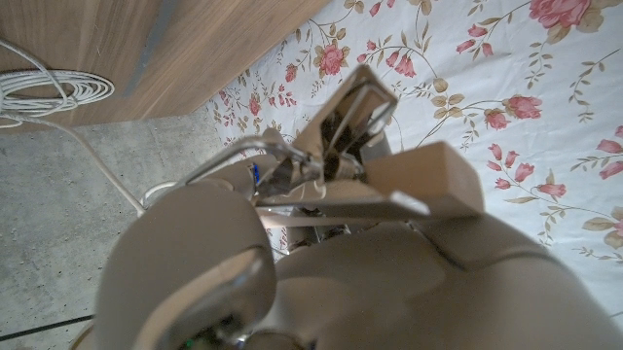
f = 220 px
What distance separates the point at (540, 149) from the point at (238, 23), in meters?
Around 0.520 meters

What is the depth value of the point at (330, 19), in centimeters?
Around 44.7 centimeters

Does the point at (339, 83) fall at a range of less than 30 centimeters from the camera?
Nope

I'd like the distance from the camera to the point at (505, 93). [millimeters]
Around 315 millimeters

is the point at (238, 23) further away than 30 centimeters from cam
Yep

